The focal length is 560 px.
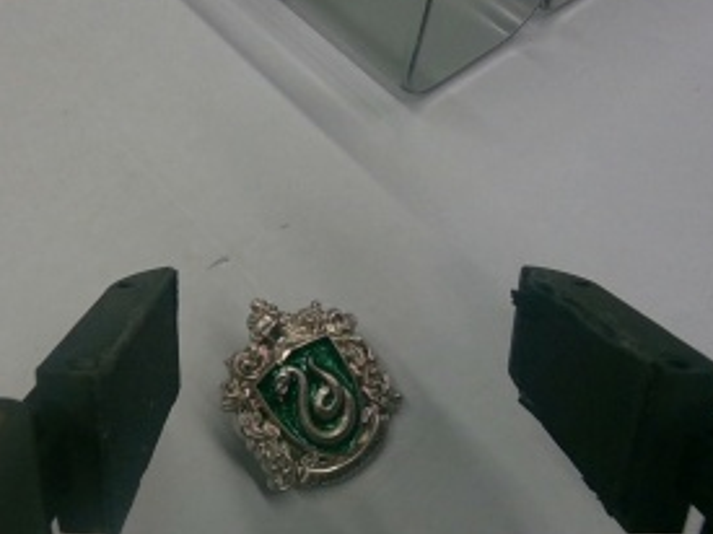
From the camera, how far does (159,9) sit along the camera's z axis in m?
0.178

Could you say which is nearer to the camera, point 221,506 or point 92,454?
point 92,454

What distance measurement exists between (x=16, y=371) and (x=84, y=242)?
35mm

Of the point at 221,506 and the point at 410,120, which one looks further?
the point at 410,120

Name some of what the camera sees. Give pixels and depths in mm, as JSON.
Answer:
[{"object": "green crest badge", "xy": [312, 392], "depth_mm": 116}]

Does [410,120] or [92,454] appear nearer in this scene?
[92,454]

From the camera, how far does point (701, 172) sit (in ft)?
0.550

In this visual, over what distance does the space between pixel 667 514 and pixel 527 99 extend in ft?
0.431

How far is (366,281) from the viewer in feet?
0.459

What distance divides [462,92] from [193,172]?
8.3 cm

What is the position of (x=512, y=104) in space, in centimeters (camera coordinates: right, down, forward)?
(4.5, -4.8, 17.2)

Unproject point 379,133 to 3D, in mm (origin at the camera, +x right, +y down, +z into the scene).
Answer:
(6, -38, 162)

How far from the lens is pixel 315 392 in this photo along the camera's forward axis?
11.6 cm

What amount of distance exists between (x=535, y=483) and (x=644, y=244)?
70mm

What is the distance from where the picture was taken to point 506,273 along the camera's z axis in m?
0.145

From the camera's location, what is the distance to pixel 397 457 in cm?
12.1

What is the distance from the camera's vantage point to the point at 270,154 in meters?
0.155

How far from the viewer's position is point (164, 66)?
16.6 centimetres
